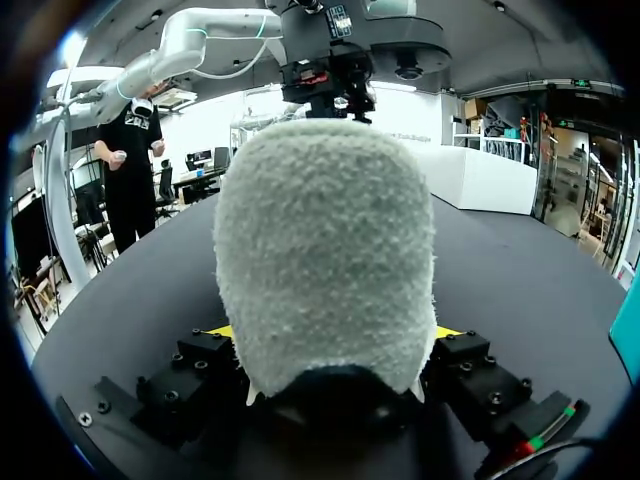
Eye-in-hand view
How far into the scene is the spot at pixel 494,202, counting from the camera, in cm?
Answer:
40.4
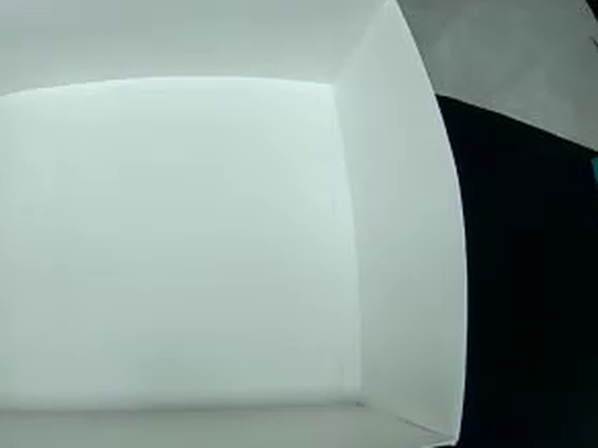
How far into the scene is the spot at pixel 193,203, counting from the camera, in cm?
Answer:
35.1
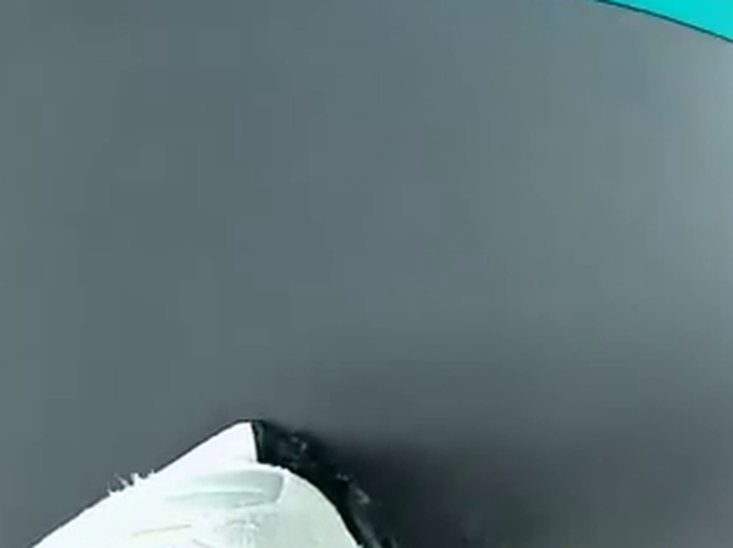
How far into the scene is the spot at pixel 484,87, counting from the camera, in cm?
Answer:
24.3
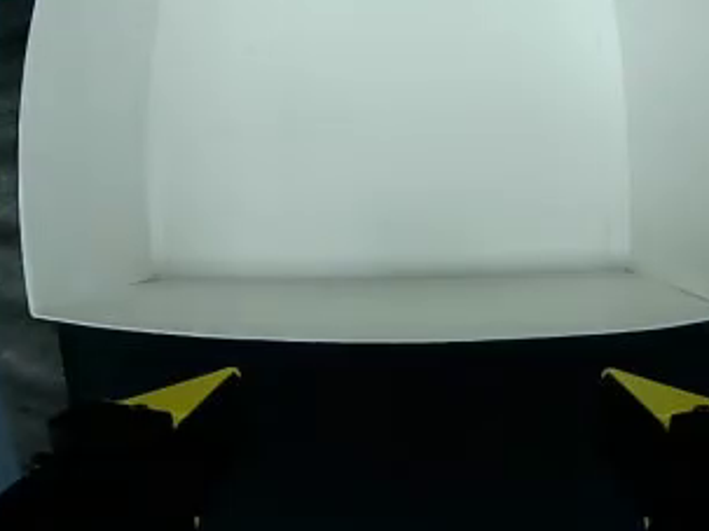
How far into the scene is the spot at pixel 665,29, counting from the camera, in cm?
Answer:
23.2
